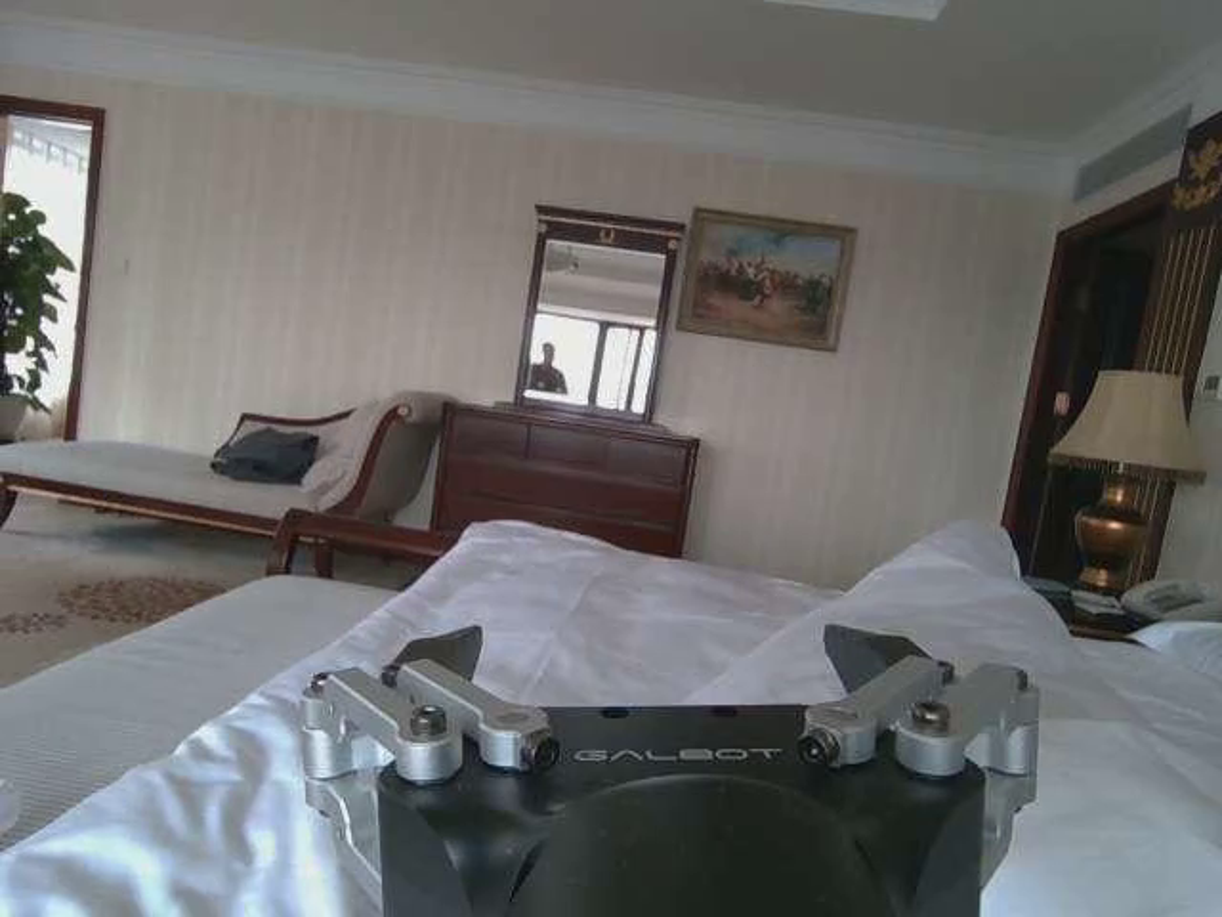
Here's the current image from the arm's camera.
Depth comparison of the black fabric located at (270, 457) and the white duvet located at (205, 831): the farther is the black fabric.
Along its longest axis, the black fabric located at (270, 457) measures 0.44 m.
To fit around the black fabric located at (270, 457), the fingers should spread 0.26 m.
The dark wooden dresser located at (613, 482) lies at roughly 3.36 m from the camera.
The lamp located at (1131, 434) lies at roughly 2.32 m from the camera.
